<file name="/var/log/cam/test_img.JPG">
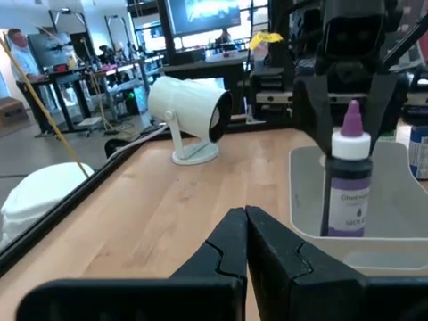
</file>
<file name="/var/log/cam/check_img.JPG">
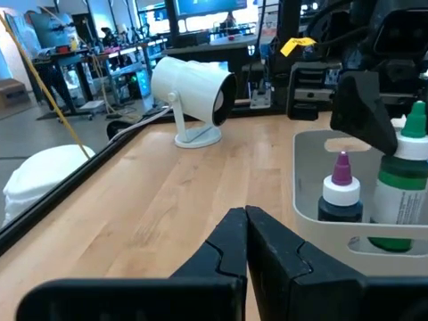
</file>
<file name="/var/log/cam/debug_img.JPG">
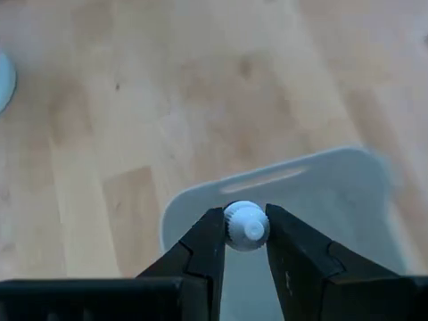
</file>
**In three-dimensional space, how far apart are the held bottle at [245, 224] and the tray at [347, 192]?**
Approximately 6.4 in.

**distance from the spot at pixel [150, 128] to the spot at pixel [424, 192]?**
Approximately 9.4 in.

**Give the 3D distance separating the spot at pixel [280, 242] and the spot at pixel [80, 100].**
Approximately 10.8 in.

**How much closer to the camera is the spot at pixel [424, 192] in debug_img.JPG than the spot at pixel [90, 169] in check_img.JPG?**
14.0 in.

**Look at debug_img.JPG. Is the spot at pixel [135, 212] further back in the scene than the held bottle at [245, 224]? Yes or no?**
Yes.

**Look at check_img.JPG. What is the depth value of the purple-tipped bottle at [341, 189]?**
Approximately 9.2 in.

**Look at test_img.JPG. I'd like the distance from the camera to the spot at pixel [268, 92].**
Approximately 11.3 in.

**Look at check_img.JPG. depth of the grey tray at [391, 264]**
Approximately 9.2 in.

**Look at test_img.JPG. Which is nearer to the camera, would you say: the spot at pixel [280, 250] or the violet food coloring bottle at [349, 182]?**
The spot at pixel [280, 250].

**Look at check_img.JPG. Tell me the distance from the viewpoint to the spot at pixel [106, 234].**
Approximately 15.3 in.

